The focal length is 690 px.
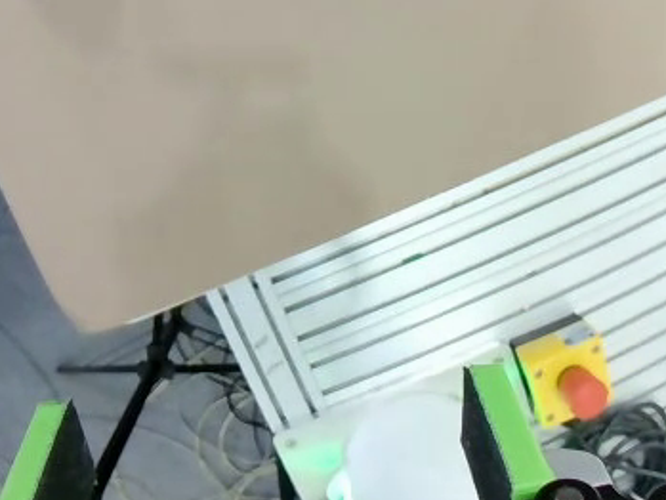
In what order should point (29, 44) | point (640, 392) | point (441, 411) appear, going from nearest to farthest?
point (29, 44)
point (441, 411)
point (640, 392)

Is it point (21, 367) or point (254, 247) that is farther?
point (21, 367)

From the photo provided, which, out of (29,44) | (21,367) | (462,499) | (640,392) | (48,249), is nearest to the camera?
(29,44)

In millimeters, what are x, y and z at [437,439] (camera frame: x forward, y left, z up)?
(587, -93, -166)

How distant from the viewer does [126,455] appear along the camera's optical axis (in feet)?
4.975

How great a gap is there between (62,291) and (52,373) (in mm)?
1091

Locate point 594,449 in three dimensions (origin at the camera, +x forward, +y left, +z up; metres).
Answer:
(0.659, -0.269, -0.205)

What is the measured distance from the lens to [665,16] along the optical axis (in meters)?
0.446

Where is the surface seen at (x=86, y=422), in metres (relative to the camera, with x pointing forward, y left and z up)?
(1.475, 0.551, -0.400)

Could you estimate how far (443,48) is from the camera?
0.443 meters

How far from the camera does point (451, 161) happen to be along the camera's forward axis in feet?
1.517

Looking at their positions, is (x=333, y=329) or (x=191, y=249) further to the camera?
(x=333, y=329)

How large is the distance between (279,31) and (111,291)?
0.214m

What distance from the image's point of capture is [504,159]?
1.524 ft

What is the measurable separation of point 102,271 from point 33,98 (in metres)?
0.130

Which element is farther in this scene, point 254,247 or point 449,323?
point 449,323

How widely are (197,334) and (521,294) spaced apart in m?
0.885

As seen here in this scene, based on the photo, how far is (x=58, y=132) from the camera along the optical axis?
44.0cm

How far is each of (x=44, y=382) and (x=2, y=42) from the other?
47.02 inches

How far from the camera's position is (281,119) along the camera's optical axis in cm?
44.8

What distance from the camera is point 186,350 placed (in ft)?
4.591

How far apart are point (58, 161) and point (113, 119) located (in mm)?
50

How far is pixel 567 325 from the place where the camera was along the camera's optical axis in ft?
2.129
